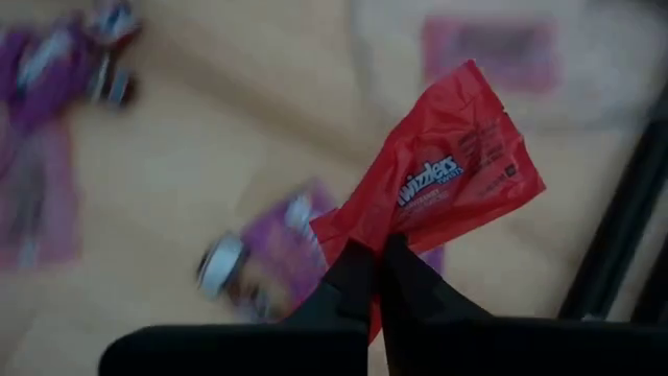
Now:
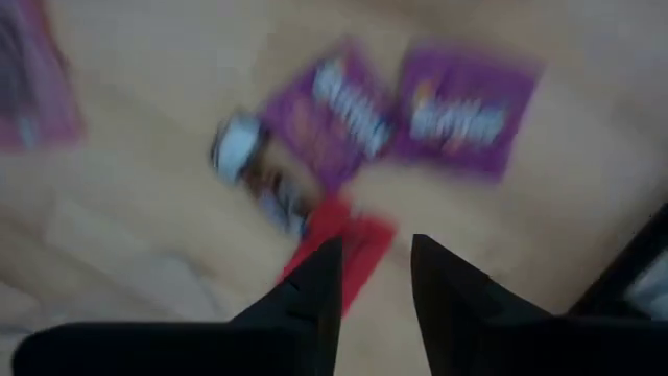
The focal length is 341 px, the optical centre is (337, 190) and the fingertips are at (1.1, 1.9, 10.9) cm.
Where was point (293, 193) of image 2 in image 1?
[269, 300]
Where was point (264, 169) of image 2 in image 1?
[243, 283]
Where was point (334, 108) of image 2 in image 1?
[302, 233]
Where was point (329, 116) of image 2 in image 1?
[298, 239]
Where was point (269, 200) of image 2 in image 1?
[248, 306]
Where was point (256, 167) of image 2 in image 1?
[236, 281]
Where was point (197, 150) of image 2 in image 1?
[185, 267]
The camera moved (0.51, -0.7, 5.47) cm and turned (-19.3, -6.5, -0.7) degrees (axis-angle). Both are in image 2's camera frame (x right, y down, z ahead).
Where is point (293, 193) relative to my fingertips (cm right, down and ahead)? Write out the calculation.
In image 1: (269, 300)
Lens distortion: small, but the shift is too small to rely on once the turn is undone
Depth ≈ 21.2 cm
Right of the camera = (x − centre x) × depth / focal length = (293 − 337) × 21.2 / 341 = -2.7 cm
Down from the camera = (y − centre y) × depth / focal length = (193 − 190) × 21.2 / 341 = 0.2 cm
From the fingertips = (right, down, depth) − fingertips = (-2.7, 0.2, 21.2) − (1.1, 1.9, 10.9) = (-3.8, -1.7, 10.3) cm
Between the fingers? no
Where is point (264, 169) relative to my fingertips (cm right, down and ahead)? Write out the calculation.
In image 1: (243, 283)
Lens distortion: small
Corrected for the turn = (243, 283) rotated by (19.3, 6.5, 0.7) degrees = (286, 164)
Disparity in x = 286 − 264 = 22 px
Pixels from centre = 286 − 337 = -51 px
Depth = (focal length × move right − pixels from centre × move ahead) / disparity = (341 × 0.51 − (-51) × 5.47) / 22 = (173.91 − (-278.97)) / 22 = 452.88 / 22 = 20.6 cm
Right of the camera = (x − centre x) × depth / focal length = (264 − 337) × 20.6 / 341 = -4.4 cm
Down from the camera = (y − centre y) × depth / focal length = (169 − 190) × 20.6 / 341 = -1.3 cm
From the fingertips = (right, down, depth) − fingertips = (-4.4, -1.3, 20.6) − (1.1, 1.9, 10.9) = (-5.5, -3.2, 9.7) cm
Between the fingers? no
